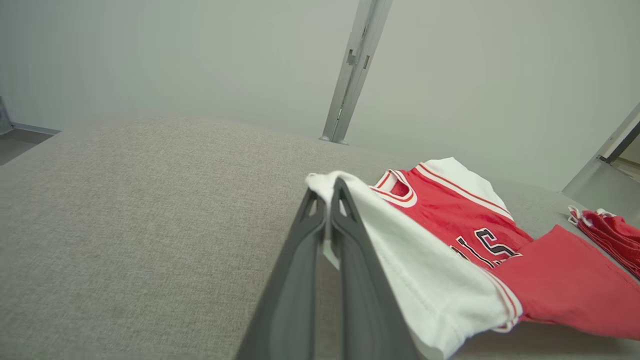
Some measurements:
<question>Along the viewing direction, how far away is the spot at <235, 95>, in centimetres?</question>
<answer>~70.3 centimetres</answer>
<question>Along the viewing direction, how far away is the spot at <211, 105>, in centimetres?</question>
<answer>~71.4 centimetres</answer>
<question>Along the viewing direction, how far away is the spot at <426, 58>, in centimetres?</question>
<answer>~66.9 centimetres</answer>
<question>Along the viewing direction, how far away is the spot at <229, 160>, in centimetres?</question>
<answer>~32.3 centimetres</answer>
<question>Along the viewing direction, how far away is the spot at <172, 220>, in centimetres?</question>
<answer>~22.5 centimetres</answer>
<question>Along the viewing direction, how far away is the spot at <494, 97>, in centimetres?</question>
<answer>~73.4 centimetres</answer>
